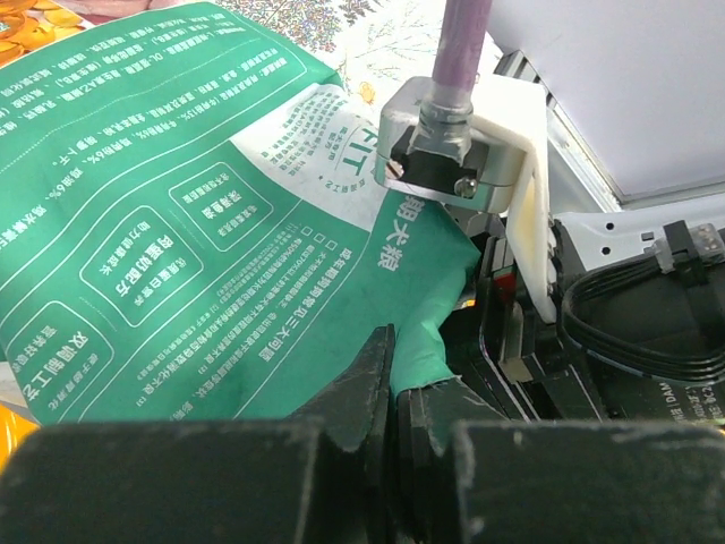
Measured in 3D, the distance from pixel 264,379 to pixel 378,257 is 5.0cm.
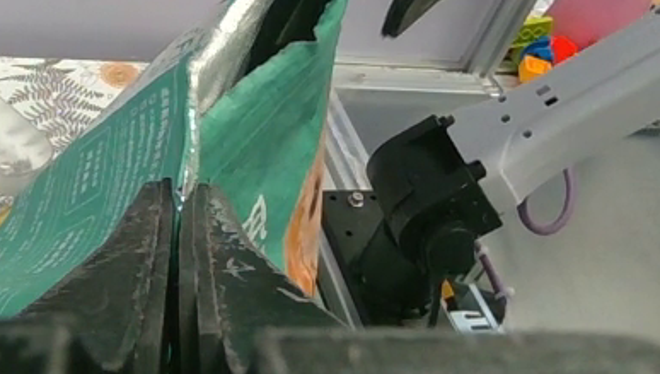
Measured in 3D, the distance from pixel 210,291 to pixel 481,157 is 43.3cm.
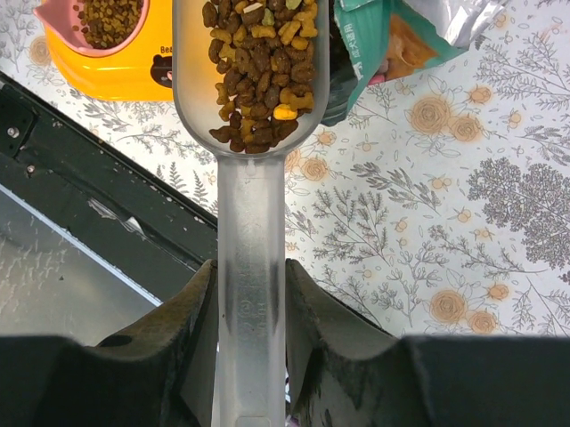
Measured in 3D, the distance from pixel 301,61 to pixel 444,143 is 37.5cm.
